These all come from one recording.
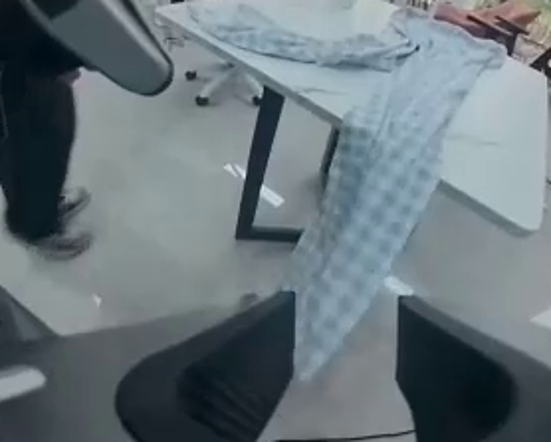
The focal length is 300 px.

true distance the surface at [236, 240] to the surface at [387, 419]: 724 millimetres
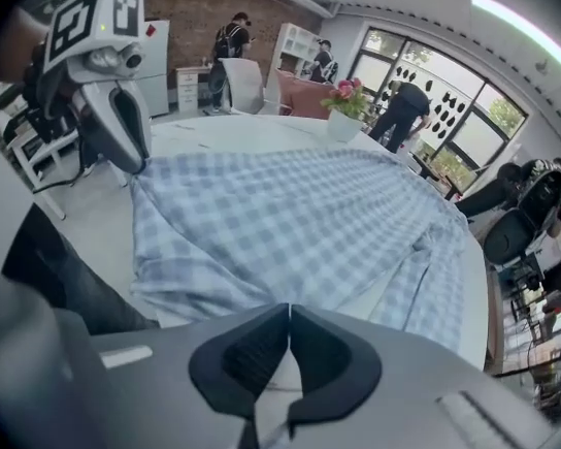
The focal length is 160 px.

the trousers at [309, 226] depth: 159 millimetres
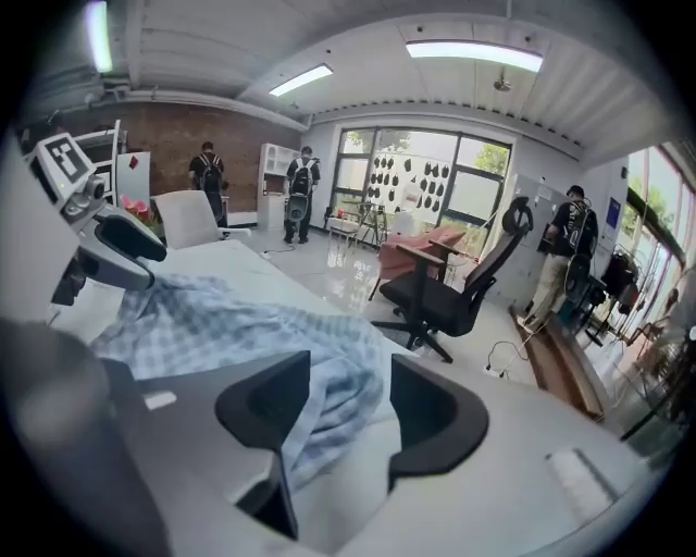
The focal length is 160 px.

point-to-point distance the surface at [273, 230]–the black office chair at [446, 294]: 3621 millimetres
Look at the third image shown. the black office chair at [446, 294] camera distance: 1016 millimetres
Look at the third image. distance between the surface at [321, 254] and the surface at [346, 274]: 749 millimetres
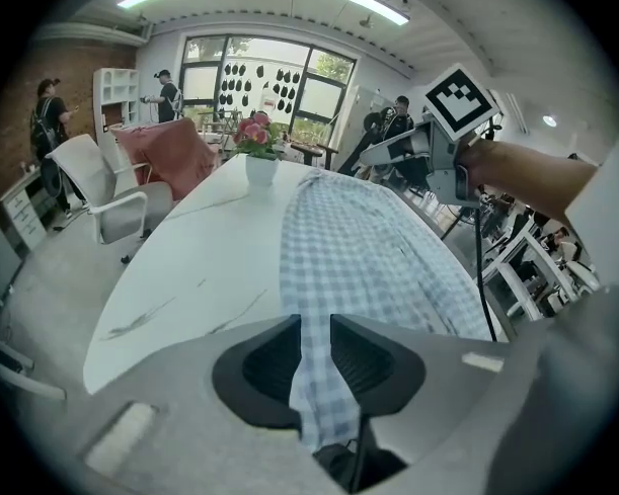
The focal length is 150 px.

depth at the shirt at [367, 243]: 279 millimetres
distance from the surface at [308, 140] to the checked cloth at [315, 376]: 3877 millimetres
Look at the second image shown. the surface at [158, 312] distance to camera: 87 millimetres
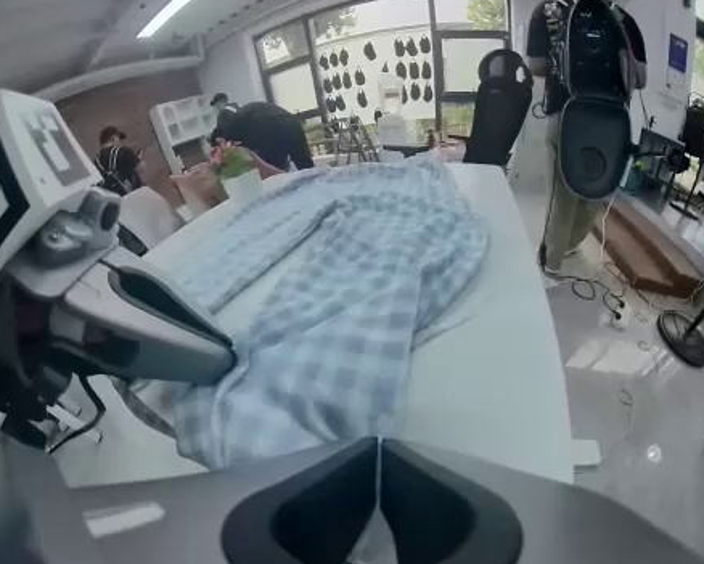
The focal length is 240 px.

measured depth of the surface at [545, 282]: 1172 millimetres
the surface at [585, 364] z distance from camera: 745 millimetres
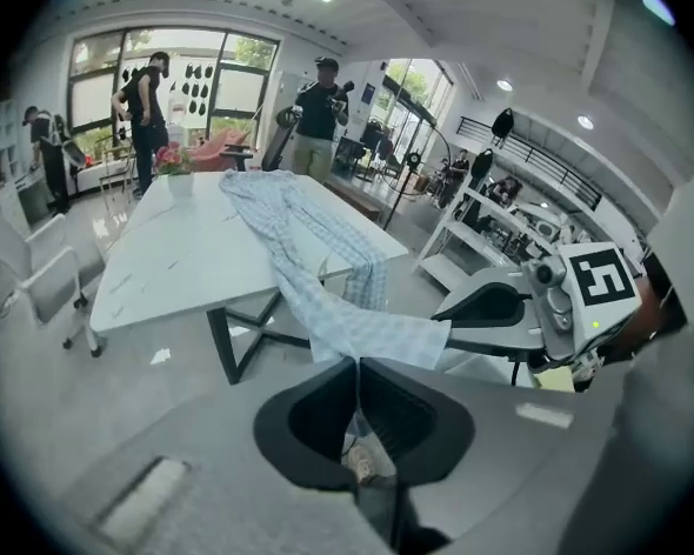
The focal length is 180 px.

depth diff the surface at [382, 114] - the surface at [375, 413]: 3537 millimetres
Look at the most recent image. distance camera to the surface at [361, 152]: 3782 millimetres
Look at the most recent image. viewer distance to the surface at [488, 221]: 2043 millimetres
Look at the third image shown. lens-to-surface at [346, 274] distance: 2144 millimetres
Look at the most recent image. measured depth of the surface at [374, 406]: 93 millimetres
